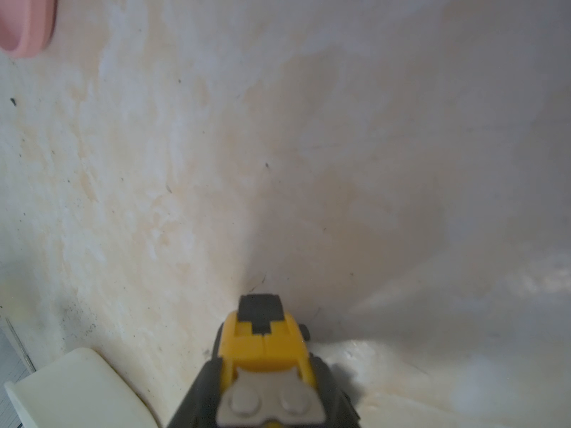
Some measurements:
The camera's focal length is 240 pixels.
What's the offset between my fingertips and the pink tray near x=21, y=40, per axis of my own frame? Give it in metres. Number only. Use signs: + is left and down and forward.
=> (0.123, -0.113, 0.084)
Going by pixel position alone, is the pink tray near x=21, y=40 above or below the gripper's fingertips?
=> above
